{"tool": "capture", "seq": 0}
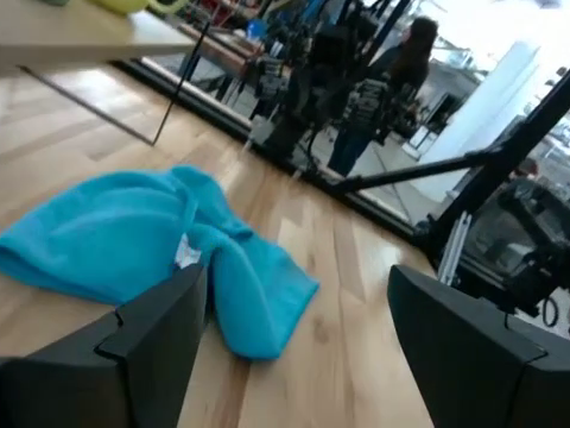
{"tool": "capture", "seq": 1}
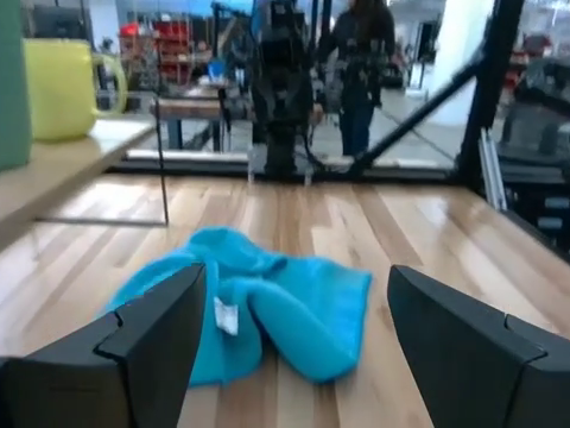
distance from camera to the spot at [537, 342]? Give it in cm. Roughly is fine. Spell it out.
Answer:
Six centimetres.
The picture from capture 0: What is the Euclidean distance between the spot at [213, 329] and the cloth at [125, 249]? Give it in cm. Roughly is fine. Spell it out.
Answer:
Nine centimetres.
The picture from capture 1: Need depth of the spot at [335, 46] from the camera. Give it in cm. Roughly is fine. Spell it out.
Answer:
Fifty-seven centimetres.
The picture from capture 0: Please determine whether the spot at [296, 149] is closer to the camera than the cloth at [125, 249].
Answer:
No.
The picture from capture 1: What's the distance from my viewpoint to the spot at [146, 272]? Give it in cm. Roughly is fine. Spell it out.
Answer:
Thirty-eight centimetres.
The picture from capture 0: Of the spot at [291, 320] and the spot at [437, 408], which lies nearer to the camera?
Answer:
The spot at [437, 408].
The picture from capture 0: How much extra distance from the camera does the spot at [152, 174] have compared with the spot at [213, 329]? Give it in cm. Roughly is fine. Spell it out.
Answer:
Nine centimetres.
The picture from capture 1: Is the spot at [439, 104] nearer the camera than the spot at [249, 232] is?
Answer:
No.
